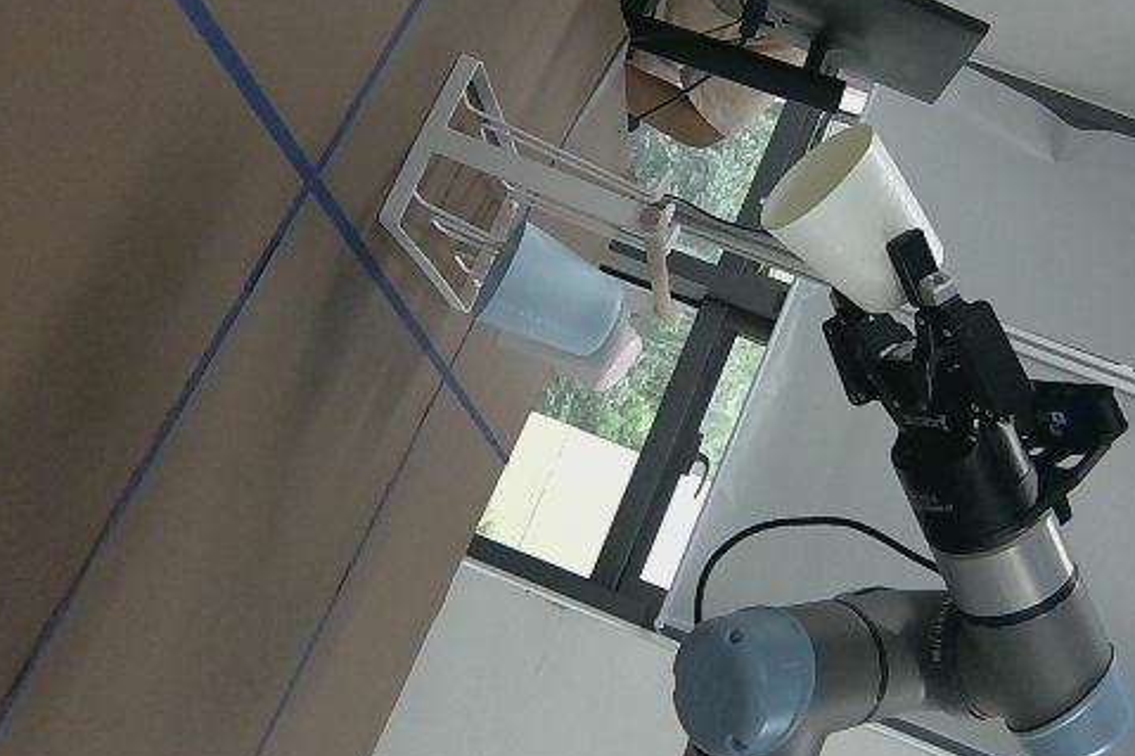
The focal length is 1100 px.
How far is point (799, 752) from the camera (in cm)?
64.2
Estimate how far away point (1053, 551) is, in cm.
64.8
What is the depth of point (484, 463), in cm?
124.8
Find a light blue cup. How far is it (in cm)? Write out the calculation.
Location: (546, 295)
Edge pixels: (493, 266), (614, 326)
Apparent size = sqrt((614 - 493)^2 + (326 - 266)^2) = 135 px
Physical size: about 9.0 cm
Distance from the camera = focal length * physical size / apparent size = 1100 * 9.0 / 135 = 73.3 cm
